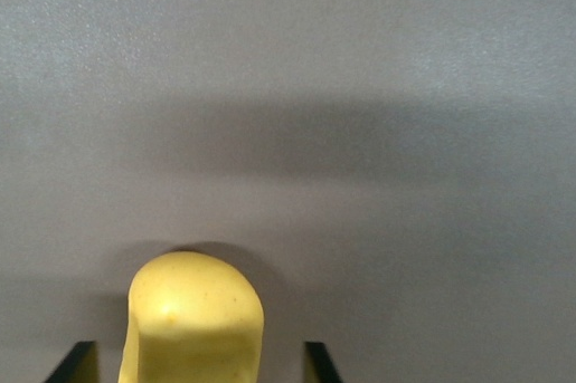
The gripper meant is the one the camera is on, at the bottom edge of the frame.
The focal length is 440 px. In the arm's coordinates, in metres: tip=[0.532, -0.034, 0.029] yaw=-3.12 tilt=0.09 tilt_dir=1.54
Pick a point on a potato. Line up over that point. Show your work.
Potato: pixel (190, 376)
Where the gripper would land: (201, 377)
Gap right in the picture ≈ -0.003 m
Gap up in the picture ≈ 0.006 m
Picture right, in the arm's axes = (cos(yaw), sin(yaw)) = (cos(-3.12), sin(-3.12)) = (-1.000, -0.022)
Picture up, in the arm's axes = (-sin(yaw), cos(yaw)) = (0.022, -1.000)
Move = gap right × picture right + gap up × picture up = -0.003 × (-1.000, -0.022) + 0.006 × (0.022, -1.000) = (0.003, -0.006) m
Target = tip + move = (0.532, -0.034) + (0.003, -0.006) = (0.535, -0.040) m
Distance to move = √(0.003² + (-0.006)²) = 0.007 m
Lined up before the move (within 0.02 m)? 0.007 < 0.02, so yes
